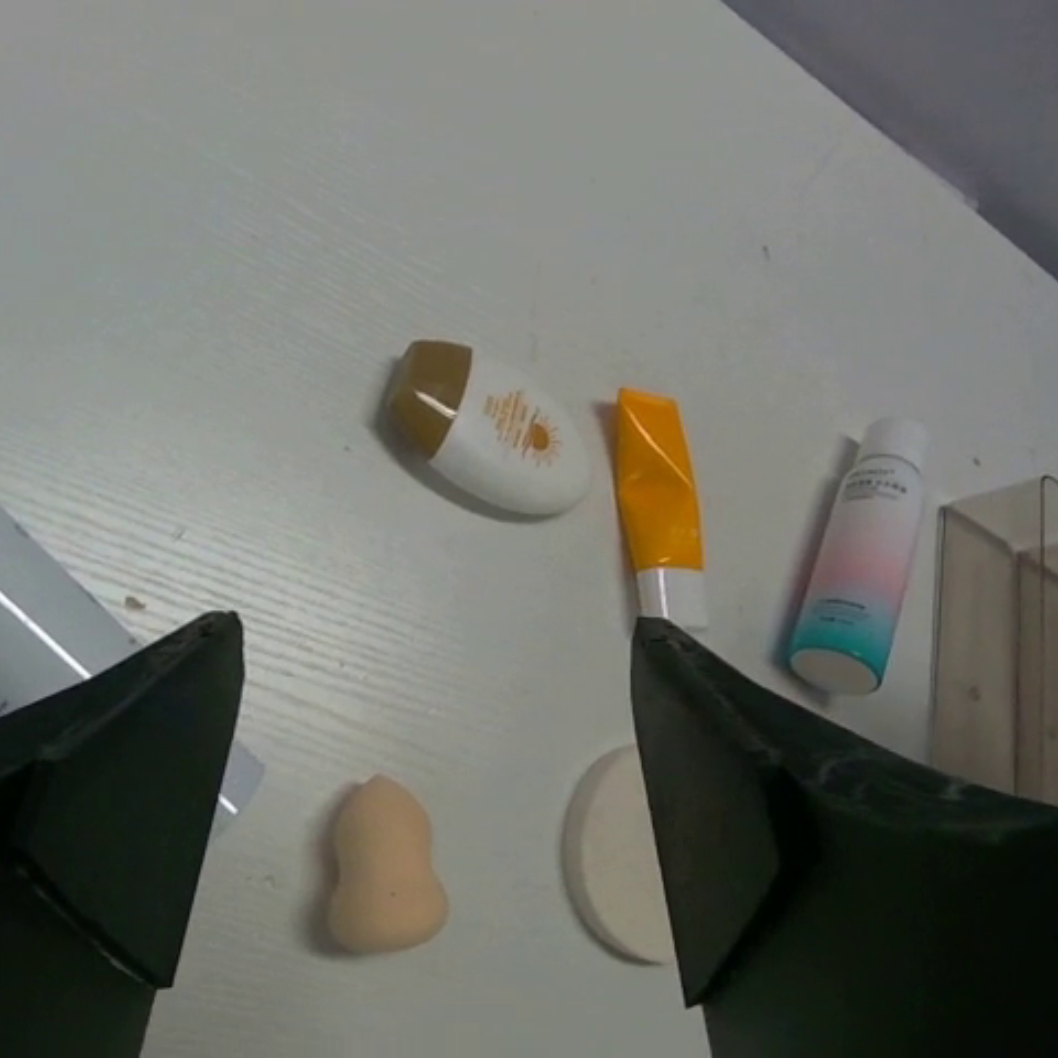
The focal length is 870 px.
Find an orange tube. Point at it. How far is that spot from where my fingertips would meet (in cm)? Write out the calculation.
Where the fingertips would meet: pixel (432, 635), depth: about 14.9 cm
Orange tube: pixel (660, 501), depth: about 39.8 cm
Forward = object depth - fingertip depth = 39.8 - 14.9 = 24.9 cm
Right of the fingertips: about 9.5 cm
Down from the fingertips: about -3.3 cm
Distance = sqrt(forward^2 + right^2 + down^2) = sqrt(24.9^2 + 9.5^2 + (-3.3)^2) = 26.9 cm
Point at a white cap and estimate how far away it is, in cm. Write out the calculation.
Position in the image: (668, 594)
Edge pixels: (638, 598), (704, 598)
Size in pixels = 704 - 638 = 66 px
Actual size: about 3.1 cm
Distance from the camera = focal length * actual size / size in pixels = 870 * 3.1 / 66 = 40.9 cm
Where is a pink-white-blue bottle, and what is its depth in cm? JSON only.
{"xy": [840, 644], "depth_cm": 40.4}
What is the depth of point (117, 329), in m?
0.313
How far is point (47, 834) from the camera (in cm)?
8.1
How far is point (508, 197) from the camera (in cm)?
42.1
